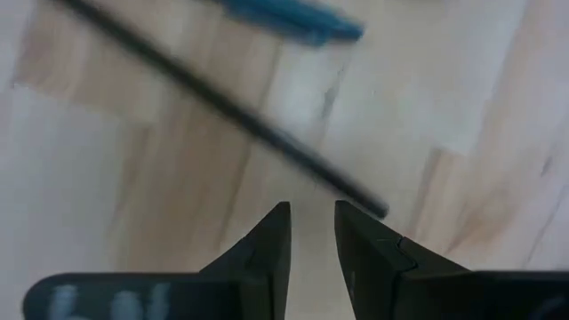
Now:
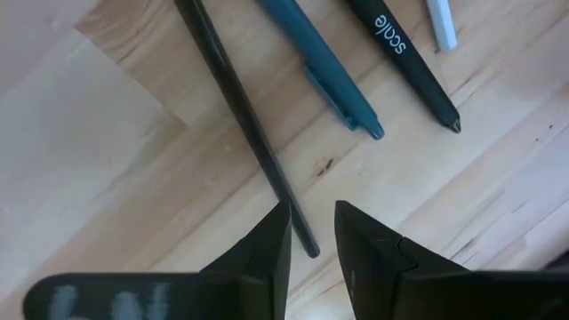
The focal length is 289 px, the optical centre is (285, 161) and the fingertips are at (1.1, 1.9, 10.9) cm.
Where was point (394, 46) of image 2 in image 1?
out of view
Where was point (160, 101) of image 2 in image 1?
[115, 113]
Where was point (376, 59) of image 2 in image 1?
out of view
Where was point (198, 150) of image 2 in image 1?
[177, 144]
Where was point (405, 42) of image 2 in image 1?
out of view
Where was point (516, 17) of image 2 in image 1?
out of view
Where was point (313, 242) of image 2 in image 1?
[372, 199]
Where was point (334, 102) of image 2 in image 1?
[287, 22]
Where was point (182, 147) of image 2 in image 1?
[159, 148]
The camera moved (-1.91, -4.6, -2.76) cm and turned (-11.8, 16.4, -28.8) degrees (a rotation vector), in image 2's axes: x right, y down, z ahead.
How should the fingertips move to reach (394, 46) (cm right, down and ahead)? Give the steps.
Match in image 1: out of view, so can't triangulate
Estimated depth: about 11.2 cm
Right of the camera = (x - centre x) * depth / focal length = (394 - 285) * 11.2 / 289 = 4.2 cm
Down from the camera = (y - centre y) * depth / focal length = (46 - 161) * 11.2 / 289 = -4.5 cm
Offset = (right, down, depth) - fingertips = (4.2, -4.5, 11.2) - (1.1, 1.9, 10.9) = (3.1, -6.4, 0.3) cm
Between the fingers? no
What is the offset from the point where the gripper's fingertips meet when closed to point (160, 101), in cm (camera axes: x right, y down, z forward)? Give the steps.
Match in image 1: (115, 113)
Lens distortion: small
Corrected for the turn = (115, 113) rotated by (11.8, -16.4, 28.8) degrees = (37, -102)
Disparity in y = -102 - 101 = -203 px
Pixels from centre = -102 - 161 = -263 px
Depth = (focal length * move down - pixels from centre * move ahead) / disparity = (289 * (-4.6) - (-263) * (-2.76)) / (-203) = (-1329.4 - 725.88) / (-203) = -2055.28 / (-203) = 10.1 cm
Right of the camera = (x - centre x) * depth / focal length = (160 - 285) * 10.1 / 289 = -4.4 cm
Down from the camera = (y - centre y) * depth / focal length = (101 - 161) * 10.1 / 289 = -2.1 cm
Offset = (right, down, depth) - fingertips = (-4.4, -2.1, 10.1) - (1.1, 1.9, 10.9) = (-5.5, -4.0, -0.8) cm
Between the fingers? no
